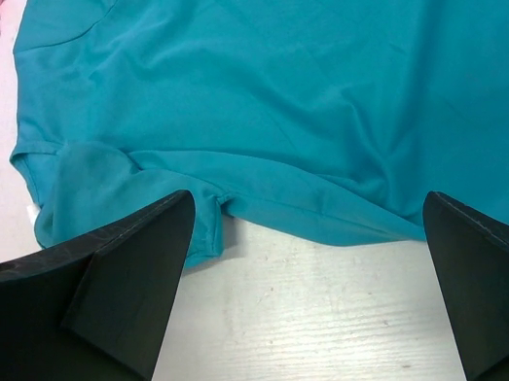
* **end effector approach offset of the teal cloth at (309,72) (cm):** 19
